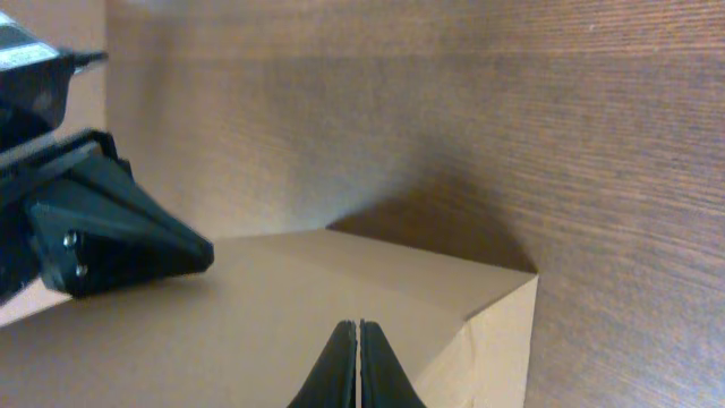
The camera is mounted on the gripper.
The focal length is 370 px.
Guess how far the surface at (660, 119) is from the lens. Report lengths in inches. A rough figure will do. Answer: 7 in, roughly.
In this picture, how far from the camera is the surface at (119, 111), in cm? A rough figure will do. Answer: 75 cm, roughly.
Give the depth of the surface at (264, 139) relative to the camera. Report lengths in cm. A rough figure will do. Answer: It's 41 cm away.
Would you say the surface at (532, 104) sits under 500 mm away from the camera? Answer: yep
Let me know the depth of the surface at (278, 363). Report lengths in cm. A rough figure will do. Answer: The camera is 13 cm from the surface at (278, 363).
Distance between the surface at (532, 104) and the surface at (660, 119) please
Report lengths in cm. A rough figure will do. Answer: Estimated: 6 cm.
